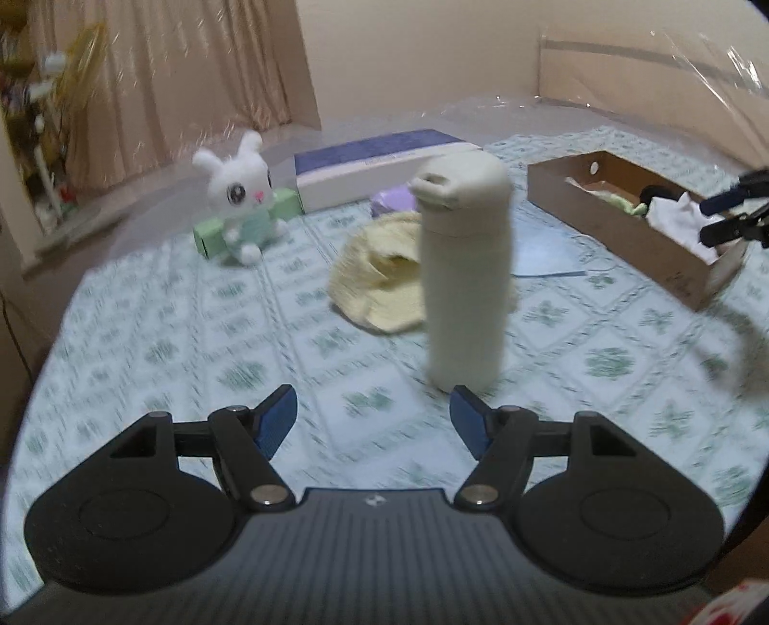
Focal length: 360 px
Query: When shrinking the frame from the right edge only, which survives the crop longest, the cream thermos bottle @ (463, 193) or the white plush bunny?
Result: The white plush bunny
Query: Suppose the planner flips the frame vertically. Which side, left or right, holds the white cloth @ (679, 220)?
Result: Right
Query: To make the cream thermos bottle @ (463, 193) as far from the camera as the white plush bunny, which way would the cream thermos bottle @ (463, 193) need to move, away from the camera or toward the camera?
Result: Away from the camera
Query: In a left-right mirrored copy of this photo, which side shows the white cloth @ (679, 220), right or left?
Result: Left
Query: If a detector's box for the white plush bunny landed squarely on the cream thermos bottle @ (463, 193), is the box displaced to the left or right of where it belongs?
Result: Right
